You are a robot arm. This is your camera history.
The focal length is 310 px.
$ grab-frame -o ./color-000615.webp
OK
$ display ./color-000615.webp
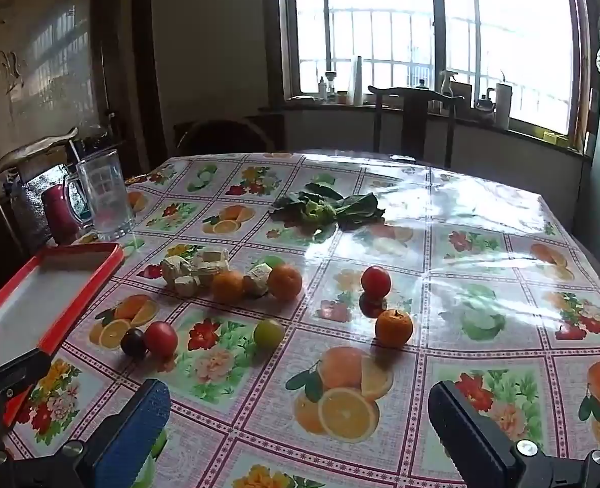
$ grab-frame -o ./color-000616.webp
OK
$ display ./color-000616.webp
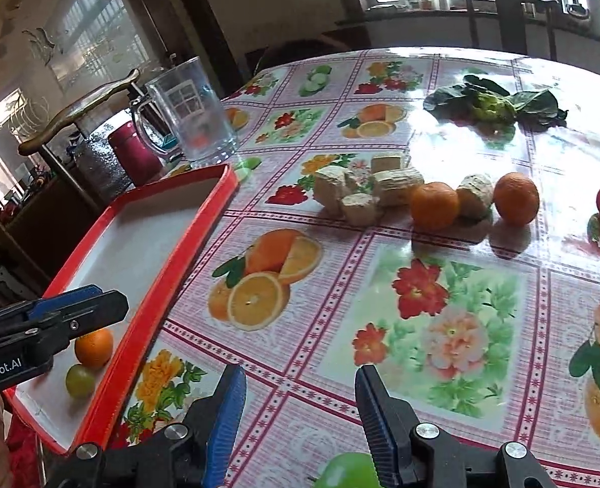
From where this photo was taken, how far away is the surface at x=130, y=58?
127.3 centimetres.
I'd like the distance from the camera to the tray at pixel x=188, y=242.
24.1 centimetres.
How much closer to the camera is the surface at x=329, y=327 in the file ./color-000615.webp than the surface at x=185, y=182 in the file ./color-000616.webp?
5.9 centimetres.
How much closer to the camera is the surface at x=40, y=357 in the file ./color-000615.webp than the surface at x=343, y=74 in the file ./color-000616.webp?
31.9 centimetres.
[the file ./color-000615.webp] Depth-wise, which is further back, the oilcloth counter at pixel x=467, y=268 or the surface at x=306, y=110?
The surface at x=306, y=110.
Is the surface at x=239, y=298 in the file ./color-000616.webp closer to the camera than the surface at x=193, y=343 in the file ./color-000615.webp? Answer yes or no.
Yes.
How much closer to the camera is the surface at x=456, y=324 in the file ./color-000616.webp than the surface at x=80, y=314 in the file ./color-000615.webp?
16.5 centimetres.
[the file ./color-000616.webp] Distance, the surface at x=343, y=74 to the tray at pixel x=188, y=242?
37.4 centimetres.
